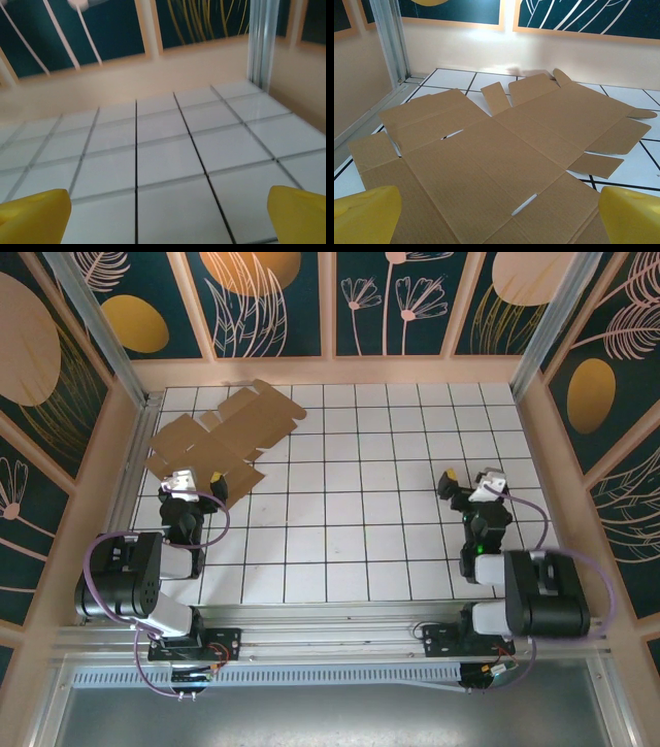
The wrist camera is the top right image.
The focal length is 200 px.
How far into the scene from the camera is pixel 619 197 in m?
0.080

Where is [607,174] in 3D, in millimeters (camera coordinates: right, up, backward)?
(140, -65, -251)

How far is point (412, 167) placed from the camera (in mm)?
246

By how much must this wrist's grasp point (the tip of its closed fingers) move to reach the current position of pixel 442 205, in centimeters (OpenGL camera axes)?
(-5.8, -5.1, -11.3)

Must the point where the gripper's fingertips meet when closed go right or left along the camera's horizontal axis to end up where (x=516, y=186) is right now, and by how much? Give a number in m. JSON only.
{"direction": "right", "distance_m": 0.022}

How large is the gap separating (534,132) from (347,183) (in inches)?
9.85

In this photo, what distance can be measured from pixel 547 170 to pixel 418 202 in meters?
0.154

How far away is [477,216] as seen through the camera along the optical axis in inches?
7.86

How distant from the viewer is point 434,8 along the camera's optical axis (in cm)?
42.6

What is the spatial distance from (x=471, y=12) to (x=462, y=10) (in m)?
0.019

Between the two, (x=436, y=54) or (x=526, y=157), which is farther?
(x=436, y=54)

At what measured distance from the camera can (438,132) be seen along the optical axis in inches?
11.87

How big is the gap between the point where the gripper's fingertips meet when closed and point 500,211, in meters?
0.126

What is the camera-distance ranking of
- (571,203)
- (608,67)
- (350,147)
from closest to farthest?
(571,203) → (350,147) → (608,67)

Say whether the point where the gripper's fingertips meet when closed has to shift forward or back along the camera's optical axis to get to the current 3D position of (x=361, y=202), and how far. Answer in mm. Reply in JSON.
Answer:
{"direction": "back", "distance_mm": 19}

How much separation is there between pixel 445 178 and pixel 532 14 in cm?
36.4

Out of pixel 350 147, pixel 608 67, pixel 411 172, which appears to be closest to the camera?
pixel 411 172

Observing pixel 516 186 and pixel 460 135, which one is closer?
pixel 516 186

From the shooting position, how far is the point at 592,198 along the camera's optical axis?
22.4 cm

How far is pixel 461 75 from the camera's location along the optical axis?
1.559 ft

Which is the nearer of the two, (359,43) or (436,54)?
(359,43)

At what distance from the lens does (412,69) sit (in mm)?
512

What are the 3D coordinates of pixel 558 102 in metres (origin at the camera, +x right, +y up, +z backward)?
(0.125, 0.041, -0.400)

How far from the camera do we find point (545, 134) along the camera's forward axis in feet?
1.030

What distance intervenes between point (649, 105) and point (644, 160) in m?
0.195

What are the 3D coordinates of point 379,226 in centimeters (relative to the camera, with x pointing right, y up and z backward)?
(-4.6, -4.1, -8.0)

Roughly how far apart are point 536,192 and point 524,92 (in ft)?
0.720
